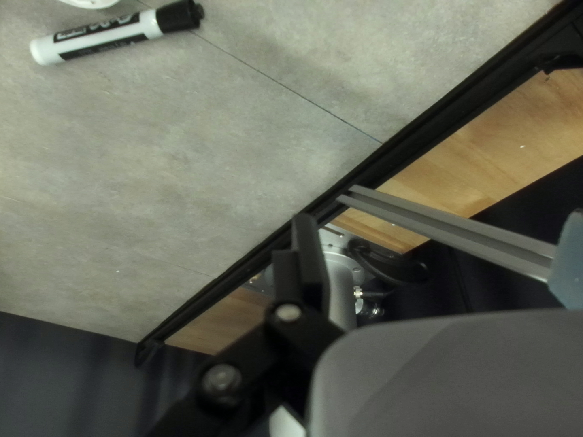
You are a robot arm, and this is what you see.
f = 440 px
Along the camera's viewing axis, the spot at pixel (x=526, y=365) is 2.9in out.
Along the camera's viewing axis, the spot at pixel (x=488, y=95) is 11.6in out.
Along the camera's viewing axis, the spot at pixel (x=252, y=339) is 4.2in out.
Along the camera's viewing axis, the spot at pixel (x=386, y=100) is 13.1in out.
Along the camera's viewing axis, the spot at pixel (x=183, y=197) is 17.3in out.
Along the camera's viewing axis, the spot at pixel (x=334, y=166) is 15.6in out.
